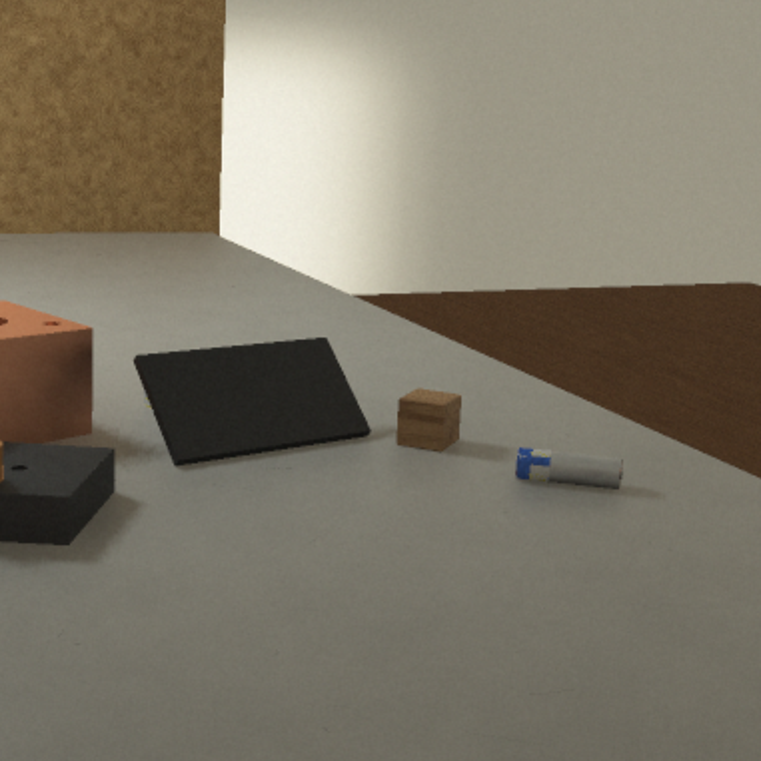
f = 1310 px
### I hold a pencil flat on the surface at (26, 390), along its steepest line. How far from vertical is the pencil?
roughly 0°

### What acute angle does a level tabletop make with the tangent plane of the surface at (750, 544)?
roughly 0°

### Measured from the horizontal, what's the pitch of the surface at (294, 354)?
roughly 41°

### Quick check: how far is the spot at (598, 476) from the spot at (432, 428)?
roughly 13.3cm

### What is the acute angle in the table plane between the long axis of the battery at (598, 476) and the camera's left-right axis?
roughly 13°

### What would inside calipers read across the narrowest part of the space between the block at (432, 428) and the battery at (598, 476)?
roughly 6.6cm

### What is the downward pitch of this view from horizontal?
roughly 14°

